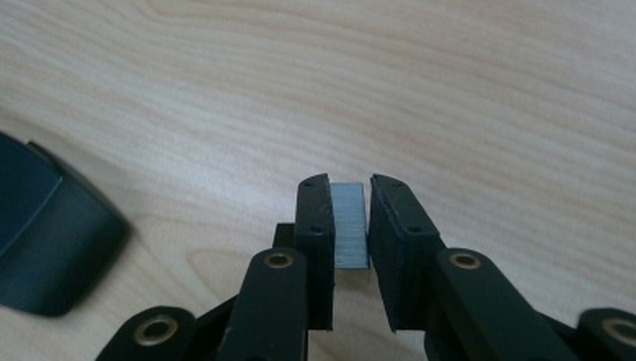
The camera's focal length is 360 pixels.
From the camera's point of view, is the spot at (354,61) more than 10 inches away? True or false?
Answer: False
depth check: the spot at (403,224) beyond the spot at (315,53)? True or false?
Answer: False
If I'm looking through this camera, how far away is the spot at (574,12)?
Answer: 6.2 inches
